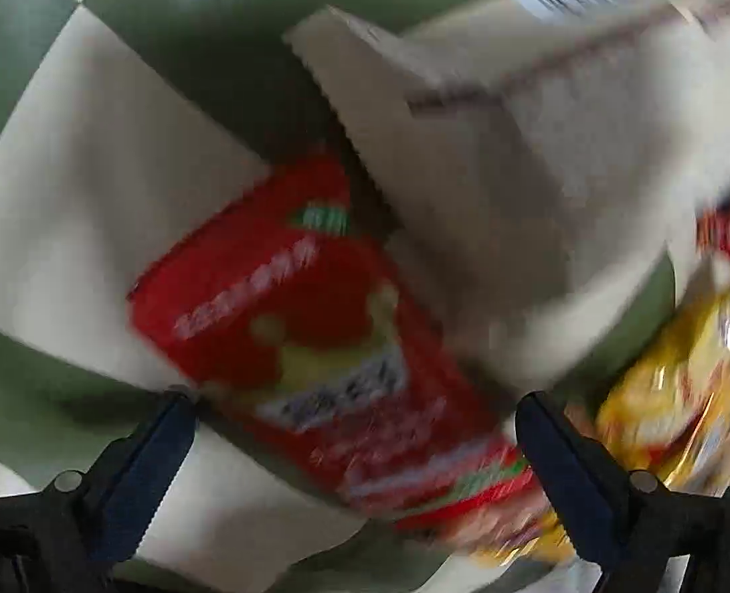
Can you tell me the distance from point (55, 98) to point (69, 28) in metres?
0.014

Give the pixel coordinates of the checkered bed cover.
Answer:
[15,89]

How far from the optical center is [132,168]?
65 millimetres

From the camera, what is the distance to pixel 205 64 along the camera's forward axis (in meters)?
0.061

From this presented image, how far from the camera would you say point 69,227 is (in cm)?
6.6

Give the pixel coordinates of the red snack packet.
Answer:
(310, 350)

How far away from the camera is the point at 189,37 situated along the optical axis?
58 millimetres

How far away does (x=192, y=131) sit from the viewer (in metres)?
0.066

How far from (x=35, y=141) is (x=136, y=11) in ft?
0.101

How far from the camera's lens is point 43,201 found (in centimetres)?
6.1

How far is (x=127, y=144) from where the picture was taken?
0.063 m

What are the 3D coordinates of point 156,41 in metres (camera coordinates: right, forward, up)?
(-0.037, 0.056, 0.045)

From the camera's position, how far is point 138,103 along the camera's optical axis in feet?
0.197

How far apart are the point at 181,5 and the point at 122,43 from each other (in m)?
0.013

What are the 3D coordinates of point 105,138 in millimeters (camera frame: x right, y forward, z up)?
(-48, 61, 29)

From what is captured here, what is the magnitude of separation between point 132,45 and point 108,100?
0.036ft
